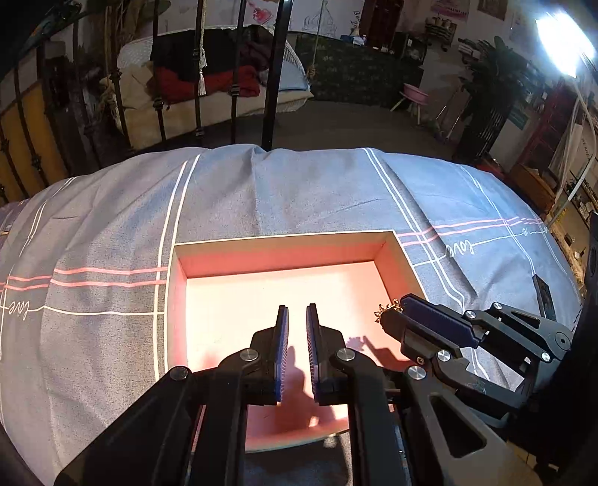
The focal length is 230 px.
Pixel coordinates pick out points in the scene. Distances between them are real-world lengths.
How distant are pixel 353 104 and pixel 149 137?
2137mm

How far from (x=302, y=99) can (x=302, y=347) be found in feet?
4.305

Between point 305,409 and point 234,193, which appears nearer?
point 305,409

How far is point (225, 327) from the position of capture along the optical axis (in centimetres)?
17.6

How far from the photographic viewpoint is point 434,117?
2107 mm

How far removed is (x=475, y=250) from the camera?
0.266 metres

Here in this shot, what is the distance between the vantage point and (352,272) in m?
0.228

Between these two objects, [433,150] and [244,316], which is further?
[433,150]

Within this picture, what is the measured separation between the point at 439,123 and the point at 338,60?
1.426 meters

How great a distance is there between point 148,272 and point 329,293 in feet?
0.575

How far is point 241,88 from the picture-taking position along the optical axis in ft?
2.951

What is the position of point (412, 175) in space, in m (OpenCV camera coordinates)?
(0.203, -0.137, 0.357)

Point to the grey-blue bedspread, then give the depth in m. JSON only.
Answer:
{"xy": [111, 232], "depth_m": 0.183}

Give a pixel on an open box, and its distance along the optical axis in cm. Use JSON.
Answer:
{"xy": [283, 239], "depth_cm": 18.2}

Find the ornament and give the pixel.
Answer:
(378,313)

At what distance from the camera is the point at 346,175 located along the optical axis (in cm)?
31.8

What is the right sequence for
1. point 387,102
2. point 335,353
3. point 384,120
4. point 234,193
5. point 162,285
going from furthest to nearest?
point 387,102 > point 384,120 > point 234,193 > point 162,285 > point 335,353

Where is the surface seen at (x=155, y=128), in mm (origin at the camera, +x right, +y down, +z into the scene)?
(-657, -567, 790)

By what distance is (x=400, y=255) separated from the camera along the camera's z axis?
19.6 cm

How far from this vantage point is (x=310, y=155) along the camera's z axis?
1.139 feet
